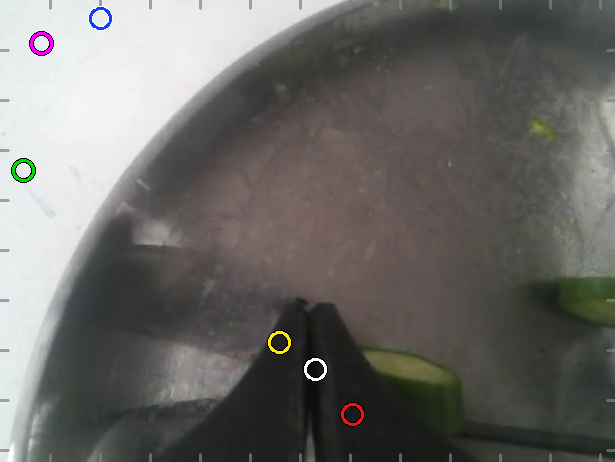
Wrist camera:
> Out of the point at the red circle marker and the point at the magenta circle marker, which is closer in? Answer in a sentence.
Of the point at the red circle marker and the point at the magenta circle marker, the one in front from the camera's view is the point at the red circle marker.
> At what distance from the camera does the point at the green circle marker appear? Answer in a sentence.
The distance from the camera to the point at the green circle marker is 12.7 centimetres.
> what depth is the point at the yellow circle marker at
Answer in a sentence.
From the lens, the point at the yellow circle marker is about 9.7 centimetres away.
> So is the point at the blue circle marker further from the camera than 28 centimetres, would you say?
no
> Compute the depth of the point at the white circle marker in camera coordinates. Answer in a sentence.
Along the camera's viewing axis, the point at the white circle marker is 9.2 centimetres out.
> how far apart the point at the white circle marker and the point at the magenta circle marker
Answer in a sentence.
As the crow flies, the point at the white circle marker to the point at the magenta circle marker is 11.4 centimetres.
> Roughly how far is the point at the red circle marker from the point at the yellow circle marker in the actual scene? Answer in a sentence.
The estimated distance from the point at the yellow circle marker to the point at the red circle marker is 2.7 centimetres.
